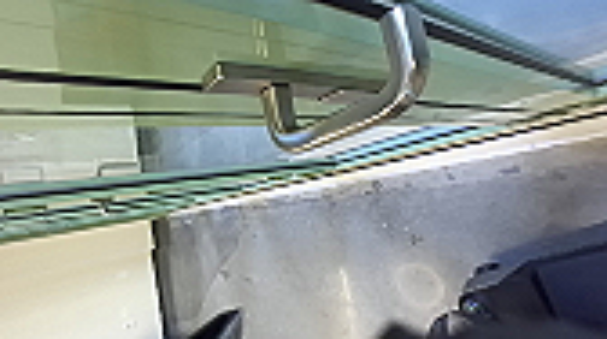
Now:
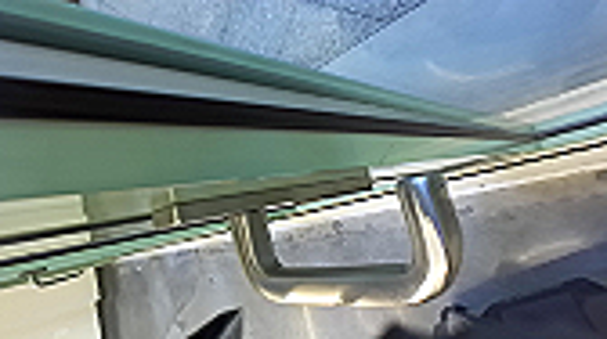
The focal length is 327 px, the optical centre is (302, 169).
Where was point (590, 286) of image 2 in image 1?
out of view
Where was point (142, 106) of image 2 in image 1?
moved
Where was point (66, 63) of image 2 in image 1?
out of view
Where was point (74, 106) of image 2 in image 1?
moved
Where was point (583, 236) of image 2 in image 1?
out of view
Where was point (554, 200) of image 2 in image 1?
out of view
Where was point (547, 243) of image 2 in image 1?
[599, 204]
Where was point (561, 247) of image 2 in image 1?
out of view
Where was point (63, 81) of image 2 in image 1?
out of view
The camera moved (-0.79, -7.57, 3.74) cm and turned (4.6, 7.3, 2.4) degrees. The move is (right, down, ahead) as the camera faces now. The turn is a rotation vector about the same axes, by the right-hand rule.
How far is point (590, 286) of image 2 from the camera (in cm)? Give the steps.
In image 1: out of view, so can't triangulate
Estimated depth ≈ 72.4 cm
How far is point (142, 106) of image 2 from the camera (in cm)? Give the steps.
In image 1: it moved, so can't triangulate
Estimated depth ≈ 9.7 cm
